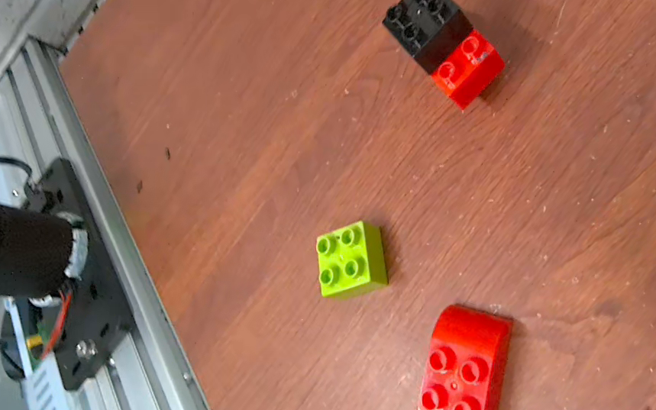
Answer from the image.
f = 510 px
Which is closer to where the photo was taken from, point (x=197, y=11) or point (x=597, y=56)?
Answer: Point (x=597, y=56).
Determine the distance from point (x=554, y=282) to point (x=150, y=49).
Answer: About 15.7 inches.
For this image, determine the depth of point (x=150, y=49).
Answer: About 18.9 inches.
